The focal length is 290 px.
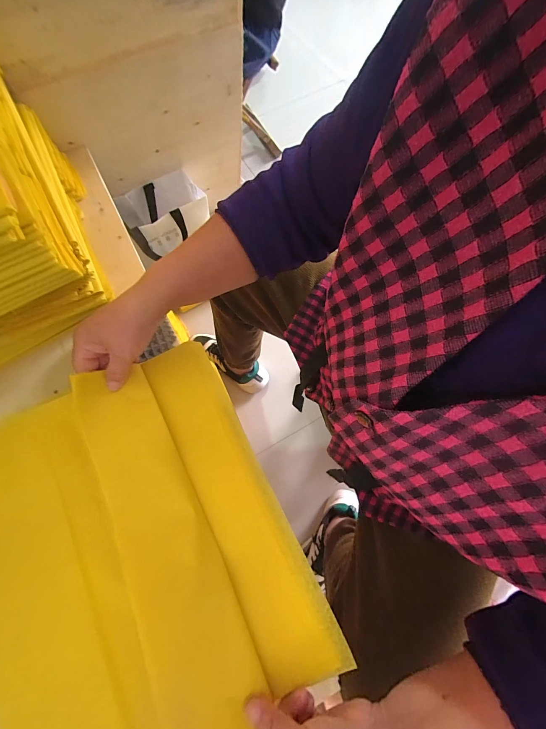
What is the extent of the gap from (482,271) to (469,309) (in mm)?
19

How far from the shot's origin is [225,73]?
635mm

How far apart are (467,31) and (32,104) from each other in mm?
733

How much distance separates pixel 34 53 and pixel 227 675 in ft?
2.813

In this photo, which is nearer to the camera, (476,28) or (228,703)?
(476,28)

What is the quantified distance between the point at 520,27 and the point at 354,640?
474mm

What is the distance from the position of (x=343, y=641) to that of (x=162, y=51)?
0.920 meters

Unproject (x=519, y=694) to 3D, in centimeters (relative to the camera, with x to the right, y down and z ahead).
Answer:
(17.8, 23.8, 20.5)

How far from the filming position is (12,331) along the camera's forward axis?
0.398 meters

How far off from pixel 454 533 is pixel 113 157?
941mm

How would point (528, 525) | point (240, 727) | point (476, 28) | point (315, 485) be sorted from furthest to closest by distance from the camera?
point (315, 485), point (240, 727), point (528, 525), point (476, 28)

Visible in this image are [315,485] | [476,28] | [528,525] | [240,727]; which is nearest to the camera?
[476,28]

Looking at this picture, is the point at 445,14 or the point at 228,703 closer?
the point at 445,14

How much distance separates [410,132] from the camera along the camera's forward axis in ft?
0.478

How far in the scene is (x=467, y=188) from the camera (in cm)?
14.3

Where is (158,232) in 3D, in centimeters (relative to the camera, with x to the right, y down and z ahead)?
(-33.7, -38.8, 84.0)

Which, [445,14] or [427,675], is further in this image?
[427,675]

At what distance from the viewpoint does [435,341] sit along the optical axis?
0.168m

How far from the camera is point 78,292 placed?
0.391 m

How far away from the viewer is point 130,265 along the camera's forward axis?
1.686 feet

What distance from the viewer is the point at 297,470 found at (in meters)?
0.756

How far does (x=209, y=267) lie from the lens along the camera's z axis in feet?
0.976

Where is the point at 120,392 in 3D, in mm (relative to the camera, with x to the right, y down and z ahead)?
(-172, 31, 323)
